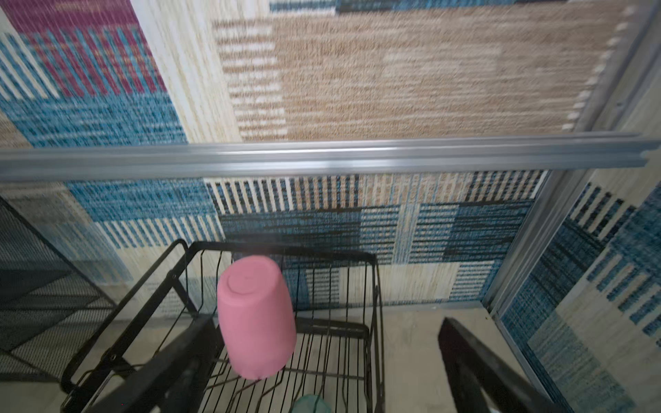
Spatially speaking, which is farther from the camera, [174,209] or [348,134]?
[174,209]

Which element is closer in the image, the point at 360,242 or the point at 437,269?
the point at 360,242

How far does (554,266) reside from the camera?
40.7 cm

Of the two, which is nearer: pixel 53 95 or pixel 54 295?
pixel 53 95

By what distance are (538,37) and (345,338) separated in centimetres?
52.0

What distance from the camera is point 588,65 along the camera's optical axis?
303mm

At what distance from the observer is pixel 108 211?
39.5 centimetres

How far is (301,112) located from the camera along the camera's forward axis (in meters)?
0.319

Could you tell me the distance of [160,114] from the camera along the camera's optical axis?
1.021ft

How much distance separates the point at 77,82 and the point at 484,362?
1.473ft

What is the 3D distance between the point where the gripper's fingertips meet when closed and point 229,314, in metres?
0.159

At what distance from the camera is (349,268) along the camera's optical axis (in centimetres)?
49.1

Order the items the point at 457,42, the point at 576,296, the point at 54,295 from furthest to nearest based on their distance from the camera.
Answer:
the point at 54,295
the point at 576,296
the point at 457,42

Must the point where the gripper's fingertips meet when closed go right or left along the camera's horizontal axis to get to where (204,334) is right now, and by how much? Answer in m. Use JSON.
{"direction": "left", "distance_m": 0.046}

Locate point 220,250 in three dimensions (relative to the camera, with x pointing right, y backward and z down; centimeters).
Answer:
(-16.3, -35.7, 6.5)

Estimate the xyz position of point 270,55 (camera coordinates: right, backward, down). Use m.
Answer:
(-0.068, -0.280, -0.168)

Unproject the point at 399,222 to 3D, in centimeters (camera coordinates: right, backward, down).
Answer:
(13.4, -43.0, 3.1)

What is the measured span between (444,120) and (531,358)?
483 millimetres

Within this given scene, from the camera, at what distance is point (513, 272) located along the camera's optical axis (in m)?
0.463

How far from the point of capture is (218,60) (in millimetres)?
280

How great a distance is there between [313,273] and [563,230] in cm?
45.0

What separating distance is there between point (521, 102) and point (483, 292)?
0.396 meters

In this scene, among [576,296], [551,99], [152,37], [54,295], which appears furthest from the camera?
[54,295]

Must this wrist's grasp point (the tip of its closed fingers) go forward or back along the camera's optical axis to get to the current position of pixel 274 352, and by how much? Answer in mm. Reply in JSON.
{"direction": "forward", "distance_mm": 150}

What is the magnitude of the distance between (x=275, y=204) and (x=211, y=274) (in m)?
0.224

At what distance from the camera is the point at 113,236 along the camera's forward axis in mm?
426

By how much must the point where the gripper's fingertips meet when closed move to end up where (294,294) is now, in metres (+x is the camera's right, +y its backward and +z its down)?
(-0.074, -0.434, 0.140)
